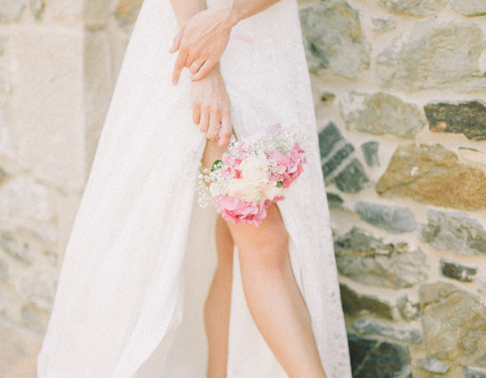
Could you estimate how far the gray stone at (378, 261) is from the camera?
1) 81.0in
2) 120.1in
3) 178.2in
1
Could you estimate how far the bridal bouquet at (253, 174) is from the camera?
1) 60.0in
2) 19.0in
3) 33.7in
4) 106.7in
1
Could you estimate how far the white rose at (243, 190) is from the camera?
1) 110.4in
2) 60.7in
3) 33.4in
2
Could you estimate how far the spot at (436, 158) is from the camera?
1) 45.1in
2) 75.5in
2
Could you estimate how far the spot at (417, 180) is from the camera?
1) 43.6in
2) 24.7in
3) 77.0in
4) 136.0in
3
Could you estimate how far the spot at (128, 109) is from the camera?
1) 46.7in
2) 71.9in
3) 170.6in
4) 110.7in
2
